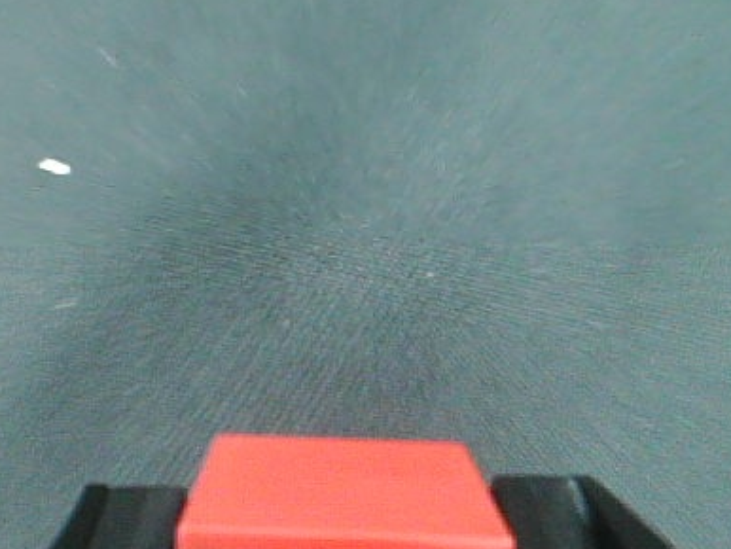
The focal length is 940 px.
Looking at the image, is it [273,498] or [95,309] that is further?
[95,309]

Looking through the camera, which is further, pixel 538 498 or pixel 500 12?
pixel 500 12

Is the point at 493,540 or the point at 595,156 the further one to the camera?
the point at 595,156

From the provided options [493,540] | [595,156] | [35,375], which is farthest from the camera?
[595,156]

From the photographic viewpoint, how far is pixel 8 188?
0.810 feet

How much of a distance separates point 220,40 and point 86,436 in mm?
118

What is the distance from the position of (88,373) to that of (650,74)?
0.18m

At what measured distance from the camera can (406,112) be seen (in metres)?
0.27

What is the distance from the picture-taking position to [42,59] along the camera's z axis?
0.857 feet

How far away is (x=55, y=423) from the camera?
0.23 m

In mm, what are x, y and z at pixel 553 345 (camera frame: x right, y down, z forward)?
(48, 18, 244)

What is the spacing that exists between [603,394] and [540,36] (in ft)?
0.35

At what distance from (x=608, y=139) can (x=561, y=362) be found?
0.226 feet

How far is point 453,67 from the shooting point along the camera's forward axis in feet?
0.90

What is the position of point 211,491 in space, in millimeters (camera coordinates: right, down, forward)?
(-16, 23, 99)

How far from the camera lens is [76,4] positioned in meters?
0.27

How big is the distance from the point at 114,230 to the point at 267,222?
0.04 metres

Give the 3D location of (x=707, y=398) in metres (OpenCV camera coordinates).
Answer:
(0.087, 0.032, 0.243)

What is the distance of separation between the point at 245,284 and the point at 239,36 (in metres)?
0.08

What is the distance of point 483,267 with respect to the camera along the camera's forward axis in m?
0.25

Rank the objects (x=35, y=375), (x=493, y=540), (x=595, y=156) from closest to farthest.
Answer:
1. (x=493, y=540)
2. (x=35, y=375)
3. (x=595, y=156)

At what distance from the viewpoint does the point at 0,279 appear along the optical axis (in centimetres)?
23.8

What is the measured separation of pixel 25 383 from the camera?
230 millimetres
